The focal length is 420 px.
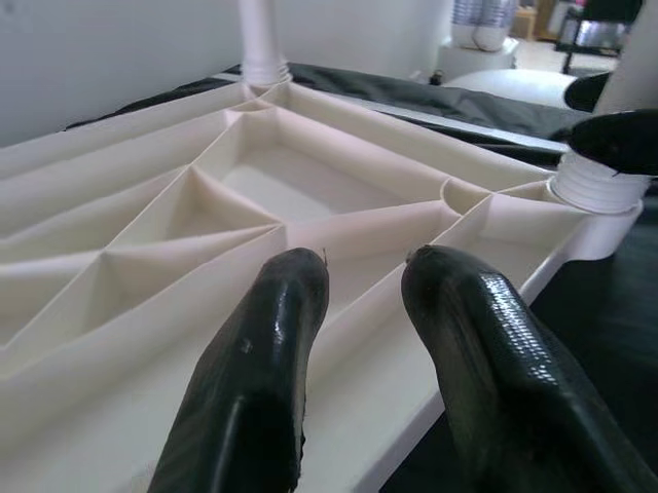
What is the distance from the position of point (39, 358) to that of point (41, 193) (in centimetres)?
13.2

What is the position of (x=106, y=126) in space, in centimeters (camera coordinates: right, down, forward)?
(-15.9, -8.3, 28.6)

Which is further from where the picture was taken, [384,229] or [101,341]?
[384,229]

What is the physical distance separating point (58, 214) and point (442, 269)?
0.25 meters

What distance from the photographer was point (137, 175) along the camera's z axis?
277mm

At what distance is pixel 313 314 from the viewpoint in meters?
0.08

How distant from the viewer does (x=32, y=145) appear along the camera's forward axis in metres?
0.26

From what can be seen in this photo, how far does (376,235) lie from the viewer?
234 mm

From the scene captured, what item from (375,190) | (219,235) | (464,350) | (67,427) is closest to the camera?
(464,350)

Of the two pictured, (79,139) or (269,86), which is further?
(269,86)

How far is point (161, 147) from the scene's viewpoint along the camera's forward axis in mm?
290

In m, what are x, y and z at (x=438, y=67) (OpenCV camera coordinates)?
(0.234, -0.408, 0.943)

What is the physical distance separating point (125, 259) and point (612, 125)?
0.853 feet

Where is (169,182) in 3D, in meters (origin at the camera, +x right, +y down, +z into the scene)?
(-0.107, -0.041, 0.266)

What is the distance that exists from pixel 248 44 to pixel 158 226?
8.89 inches

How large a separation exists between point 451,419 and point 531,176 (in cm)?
23.0

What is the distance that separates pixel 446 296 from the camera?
75mm

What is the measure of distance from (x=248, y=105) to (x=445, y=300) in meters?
0.30

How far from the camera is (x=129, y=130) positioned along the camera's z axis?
11.67 inches

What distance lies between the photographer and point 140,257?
8.05 inches

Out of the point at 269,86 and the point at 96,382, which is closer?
the point at 96,382

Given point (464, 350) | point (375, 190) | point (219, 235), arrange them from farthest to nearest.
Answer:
point (375, 190) > point (219, 235) > point (464, 350)

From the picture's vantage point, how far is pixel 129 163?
275mm
